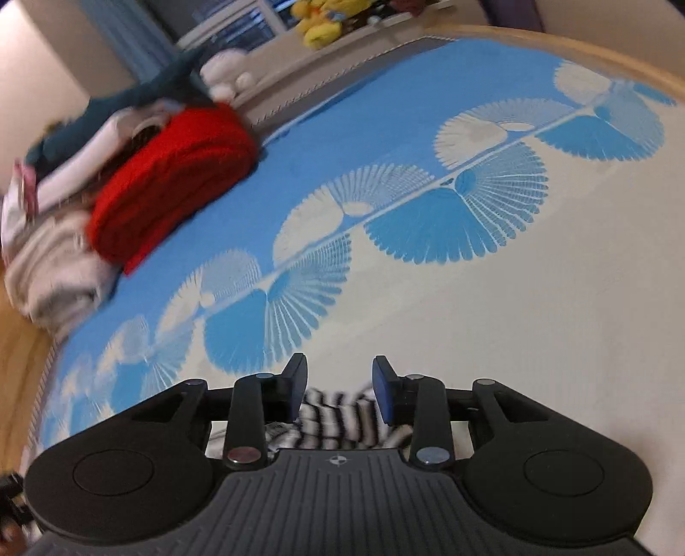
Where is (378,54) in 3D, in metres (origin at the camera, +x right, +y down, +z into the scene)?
(0.152, -0.929, 1.009)

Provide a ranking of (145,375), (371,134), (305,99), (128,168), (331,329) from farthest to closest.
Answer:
(305,99)
(128,168)
(371,134)
(145,375)
(331,329)

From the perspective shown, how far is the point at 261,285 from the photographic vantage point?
47.4 cm

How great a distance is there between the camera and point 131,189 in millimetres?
686

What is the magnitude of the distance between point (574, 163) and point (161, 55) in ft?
6.457

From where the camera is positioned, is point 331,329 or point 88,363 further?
point 88,363

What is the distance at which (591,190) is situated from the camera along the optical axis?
27.7cm

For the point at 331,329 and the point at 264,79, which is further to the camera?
the point at 264,79

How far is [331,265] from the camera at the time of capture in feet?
1.379

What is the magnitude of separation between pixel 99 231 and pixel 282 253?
661 mm

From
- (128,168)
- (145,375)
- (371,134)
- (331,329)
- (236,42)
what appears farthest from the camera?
(236,42)

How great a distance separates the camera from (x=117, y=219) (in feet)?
2.382

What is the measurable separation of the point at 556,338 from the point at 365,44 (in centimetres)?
125.5

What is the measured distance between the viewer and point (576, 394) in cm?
18.9

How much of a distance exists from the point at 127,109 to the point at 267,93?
54.5 cm

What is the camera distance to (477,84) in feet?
1.766

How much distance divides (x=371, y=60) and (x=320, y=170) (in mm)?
757

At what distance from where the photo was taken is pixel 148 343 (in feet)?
1.820

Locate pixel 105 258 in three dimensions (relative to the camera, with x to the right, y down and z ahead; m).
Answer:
(-0.735, -0.093, 0.795)

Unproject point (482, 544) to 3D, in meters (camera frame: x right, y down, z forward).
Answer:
(0.021, 0.039, 0.033)

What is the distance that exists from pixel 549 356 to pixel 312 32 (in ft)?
4.335

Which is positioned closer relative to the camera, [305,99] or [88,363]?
[88,363]

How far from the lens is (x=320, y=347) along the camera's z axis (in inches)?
13.62
